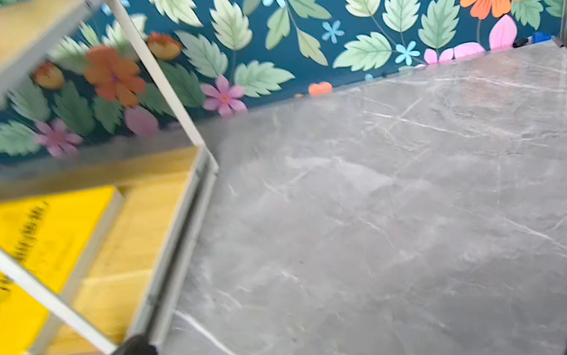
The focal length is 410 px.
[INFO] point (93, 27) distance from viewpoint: 52.2 centimetres.
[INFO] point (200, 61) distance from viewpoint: 54.1 centimetres.
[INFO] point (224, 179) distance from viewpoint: 47.2 centimetres.
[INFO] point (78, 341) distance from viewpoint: 33.6 centimetres.
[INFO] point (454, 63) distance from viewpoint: 47.4 centimetres.
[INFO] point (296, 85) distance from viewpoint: 55.1 centimetres.
